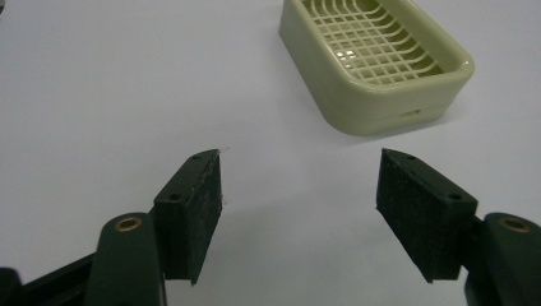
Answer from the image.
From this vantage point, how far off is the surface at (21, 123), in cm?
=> Approximately 15 cm.
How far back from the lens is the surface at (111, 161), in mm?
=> Approximately 142 mm.
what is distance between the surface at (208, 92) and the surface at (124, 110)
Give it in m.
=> Straight line: 0.05 m.
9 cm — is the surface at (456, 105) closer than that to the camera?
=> No.
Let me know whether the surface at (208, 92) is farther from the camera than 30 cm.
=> No.
